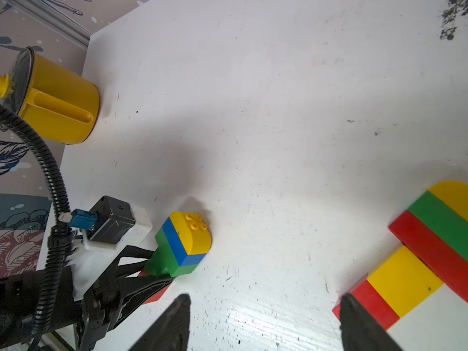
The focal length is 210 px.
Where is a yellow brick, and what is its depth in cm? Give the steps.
Location: (402, 280)
Edges: (383, 298), (423, 263)
Apparent span = sqrt((423 - 383)^2 + (298 - 263)^2) = 53 px
True span ≈ 3.8 cm
Depth = focal length * true span / apparent span = 210 * 3.8 / 53 = 15.1 cm
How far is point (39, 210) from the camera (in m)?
0.585
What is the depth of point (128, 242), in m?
0.210
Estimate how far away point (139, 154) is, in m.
0.400
